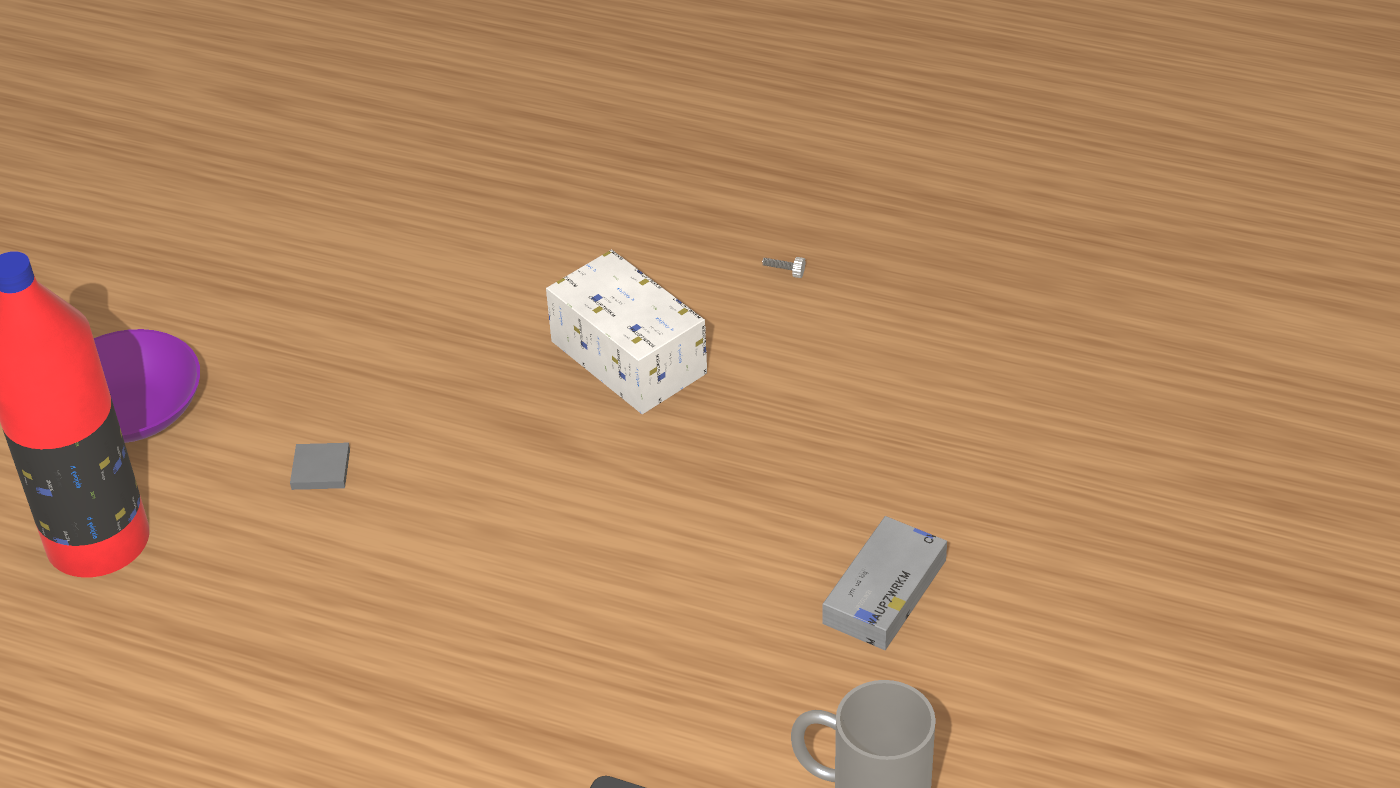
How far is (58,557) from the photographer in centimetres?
193.5

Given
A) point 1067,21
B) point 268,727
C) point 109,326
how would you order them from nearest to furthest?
point 268,727 → point 109,326 → point 1067,21

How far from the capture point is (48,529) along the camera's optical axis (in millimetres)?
1910

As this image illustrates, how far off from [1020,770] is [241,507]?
70.2cm

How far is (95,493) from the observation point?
1883mm

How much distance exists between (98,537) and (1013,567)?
75.6 centimetres

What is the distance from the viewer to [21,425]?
71.62 inches

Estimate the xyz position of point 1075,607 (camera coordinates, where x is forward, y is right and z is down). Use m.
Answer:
(1.887, 0.305, 0.174)

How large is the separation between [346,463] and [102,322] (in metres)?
0.32

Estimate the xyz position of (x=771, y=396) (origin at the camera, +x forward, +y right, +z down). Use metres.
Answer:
(2.071, 0.064, 0.002)

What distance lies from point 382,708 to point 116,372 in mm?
471

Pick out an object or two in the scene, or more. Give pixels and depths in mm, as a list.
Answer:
- mug (875,731): 1735 mm
- box (627,331): 2038 mm

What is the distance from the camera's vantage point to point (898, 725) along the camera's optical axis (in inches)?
67.98

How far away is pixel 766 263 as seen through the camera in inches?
85.90

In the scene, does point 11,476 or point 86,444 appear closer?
point 86,444

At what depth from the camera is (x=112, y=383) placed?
2102 mm

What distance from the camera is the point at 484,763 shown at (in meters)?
1.79

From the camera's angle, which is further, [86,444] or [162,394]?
[162,394]
